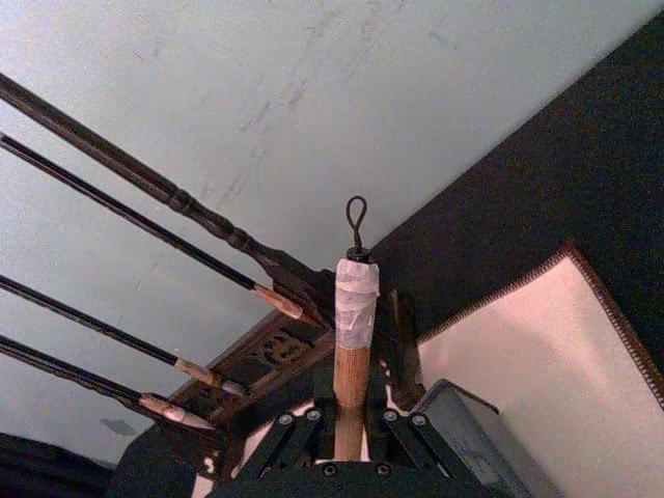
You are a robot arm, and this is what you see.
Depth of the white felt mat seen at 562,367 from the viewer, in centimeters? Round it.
22
